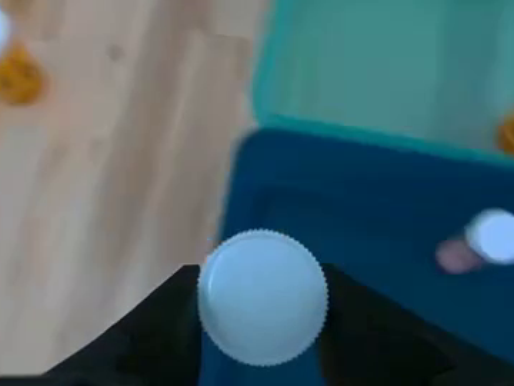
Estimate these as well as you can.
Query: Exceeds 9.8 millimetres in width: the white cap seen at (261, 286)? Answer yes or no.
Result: Yes
